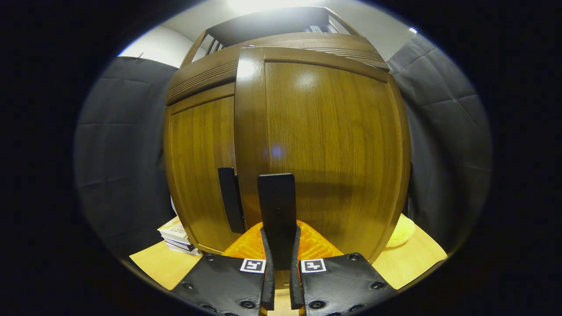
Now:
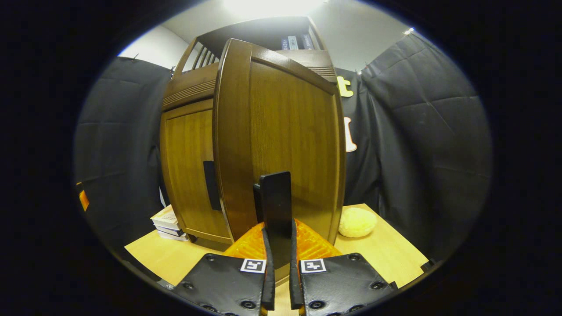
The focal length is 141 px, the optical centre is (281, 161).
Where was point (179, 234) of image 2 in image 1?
[190, 249]
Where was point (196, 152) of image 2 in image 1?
[209, 155]
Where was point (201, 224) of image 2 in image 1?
[217, 244]
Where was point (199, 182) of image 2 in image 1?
[213, 195]
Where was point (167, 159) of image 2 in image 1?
[171, 164]
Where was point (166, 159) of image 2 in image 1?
[170, 164]
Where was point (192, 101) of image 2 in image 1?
[202, 89]
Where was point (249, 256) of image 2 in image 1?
on the gripper
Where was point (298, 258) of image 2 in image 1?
on the gripper
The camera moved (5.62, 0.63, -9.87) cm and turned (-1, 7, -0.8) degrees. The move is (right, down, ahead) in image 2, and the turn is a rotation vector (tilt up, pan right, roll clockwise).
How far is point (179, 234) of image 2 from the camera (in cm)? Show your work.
In image 1: (190, 249)
Lens distortion: too large to triangulate
Depth by eye ≈ 41.0 cm
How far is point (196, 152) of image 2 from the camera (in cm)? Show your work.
In image 1: (209, 155)
Lens distortion: too large to triangulate
Depth by eye ≈ 33.2 cm
